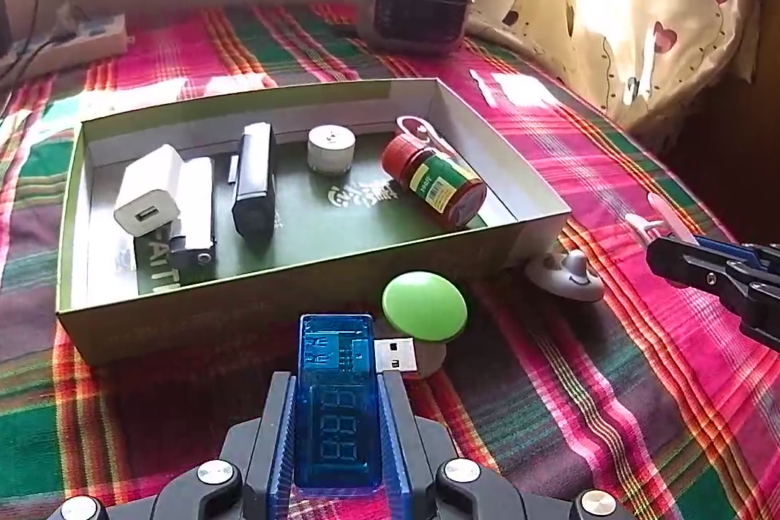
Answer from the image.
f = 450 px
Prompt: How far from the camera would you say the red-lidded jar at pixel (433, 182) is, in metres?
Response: 0.226 m

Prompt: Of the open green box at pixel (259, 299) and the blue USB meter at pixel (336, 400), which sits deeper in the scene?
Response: the open green box

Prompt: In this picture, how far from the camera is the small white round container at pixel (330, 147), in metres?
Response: 0.249 m

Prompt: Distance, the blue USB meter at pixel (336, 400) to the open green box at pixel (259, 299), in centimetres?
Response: 6.8 cm

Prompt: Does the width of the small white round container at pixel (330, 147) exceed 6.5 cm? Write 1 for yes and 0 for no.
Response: 0

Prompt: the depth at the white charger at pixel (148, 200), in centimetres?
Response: 20.1 cm

